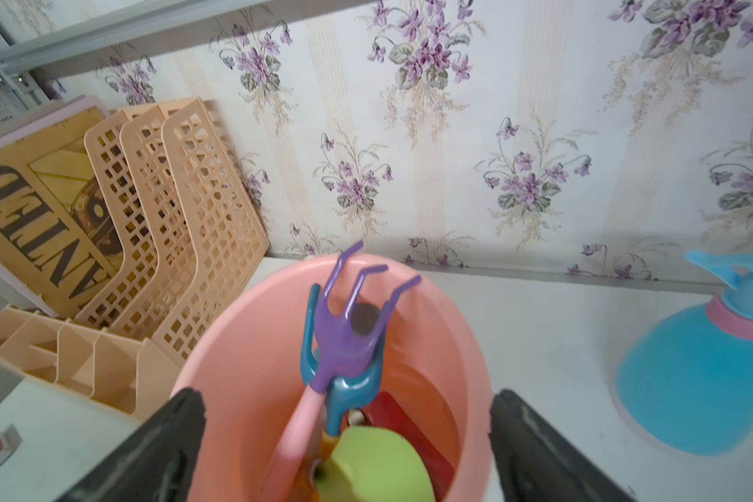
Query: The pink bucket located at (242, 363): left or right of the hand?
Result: left
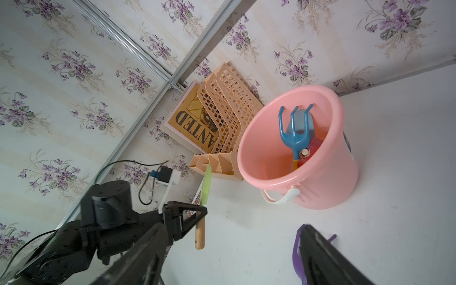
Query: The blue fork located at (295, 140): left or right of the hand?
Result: right
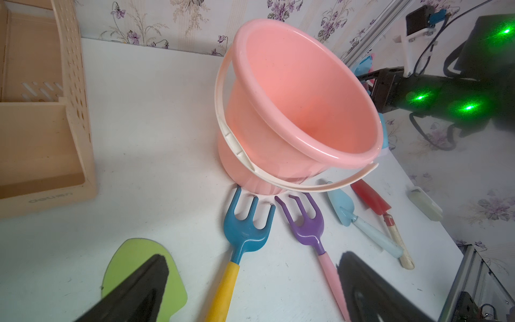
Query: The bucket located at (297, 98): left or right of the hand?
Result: right
